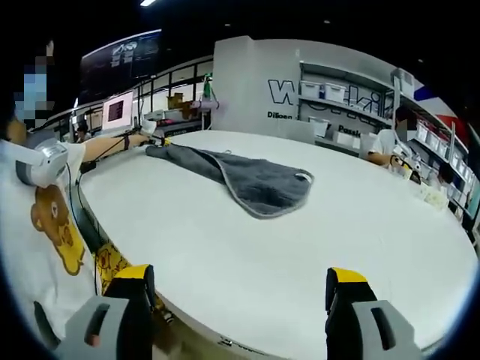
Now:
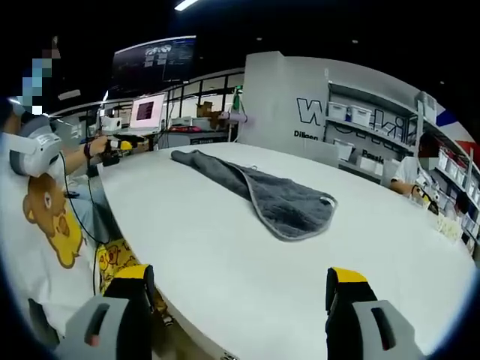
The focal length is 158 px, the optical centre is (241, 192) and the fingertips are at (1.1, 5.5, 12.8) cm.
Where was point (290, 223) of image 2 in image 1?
[266, 201]
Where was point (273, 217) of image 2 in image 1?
[248, 198]
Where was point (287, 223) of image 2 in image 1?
[263, 202]
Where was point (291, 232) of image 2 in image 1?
[267, 210]
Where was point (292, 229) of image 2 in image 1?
[268, 206]
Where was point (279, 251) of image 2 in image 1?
[258, 230]
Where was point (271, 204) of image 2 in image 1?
[245, 185]
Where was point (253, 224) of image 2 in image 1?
[230, 207]
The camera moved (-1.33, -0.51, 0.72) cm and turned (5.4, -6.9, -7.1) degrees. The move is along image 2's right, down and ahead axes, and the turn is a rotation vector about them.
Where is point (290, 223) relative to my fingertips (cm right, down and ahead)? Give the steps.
In image 1: (266, 201)
Lens distortion: small
Without the rotation = (266, 201) rotated by (-5.4, 6.9, 7.1) degrees = (284, 221)
Shift in x = 284 - 290 = -6 px, too small to triangulate
Depth by eye ≈ 29.9 cm
Right of the camera ≈ 9.8 cm
Down from the camera ≈ 6.0 cm
Offset = (right, down, depth) - fingertips = (9.8, 6.0, 29.9) - (1.1, 5.5, 12.8) = (8.7, 0.5, 17.1) cm
Between the fingers? no
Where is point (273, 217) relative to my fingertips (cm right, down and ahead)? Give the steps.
In image 1: (248, 198)
Lens distortion: small
Without the rotation = (248, 198) rotated by (-5.4, 6.9, 7.1) degrees = (266, 215)
Shift in x = 266 - 273 = -7 px, too small to triangulate
Depth by eye ≈ 31.0 cm
Right of the camera ≈ 6.5 cm
Down from the camera ≈ 5.0 cm
Offset = (right, down, depth) - fingertips = (6.5, 5.0, 31.0) - (1.1, 5.5, 12.8) = (5.4, -0.5, 18.2) cm
Between the fingers? no
